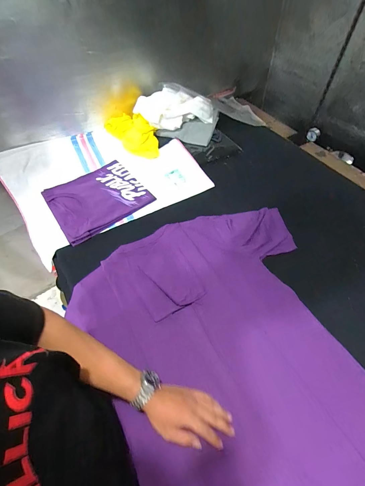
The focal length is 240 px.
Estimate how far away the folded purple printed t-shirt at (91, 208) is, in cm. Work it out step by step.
Opposite edges: (55, 220), (134, 176)
Real size ≈ 33.1 cm
Apparent size = √((134 - 55)² + (220 - 176)²) = 90 px
Distance = focal length · real size / apparent size = 240 · 33.1 / 90 = 88.3 cm
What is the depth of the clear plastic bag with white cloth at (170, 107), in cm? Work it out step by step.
Opposite edges: (151, 94), (212, 123)
Real size ≈ 28.6 cm
Apparent size = √((212 - 151)² + (123 - 94)²) = 68 px
Distance = focal length · real size / apparent size = 240 · 28.6 / 68 = 100.9 cm
